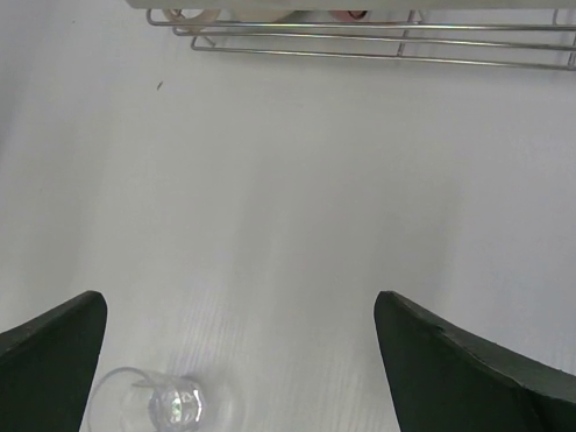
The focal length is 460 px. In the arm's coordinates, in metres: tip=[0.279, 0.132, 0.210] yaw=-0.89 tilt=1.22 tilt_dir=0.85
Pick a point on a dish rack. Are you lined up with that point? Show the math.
Dish rack: pixel (571, 33)
Going straight down, the gripper lands at: (357, 345)
Offset right in the picture ≈ 0.162 m
Offset up in the picture ≈ 0.201 m
Picture right, in the arm's axes = (cos(yaw), sin(yaw)) = (cos(-0.89), sin(-0.89)) = (0.629, -0.777)
Picture up, in the arm's axes = (-sin(yaw), cos(yaw)) = (0.777, 0.629)
Move = offset right × picture right + offset up × picture up = 0.162 × (0.629, -0.777) + 0.201 × (0.777, 0.629) = (0.258, 0.001) m
Goal = tip + move = (0.279, 0.132) + (0.258, 0.001) = (0.537, 0.133) m
Distance to move = √(0.258² + 0.001²) = 0.258 m
Lined up (within 0.02 m)? 0.258 ≥ 0.02, so no
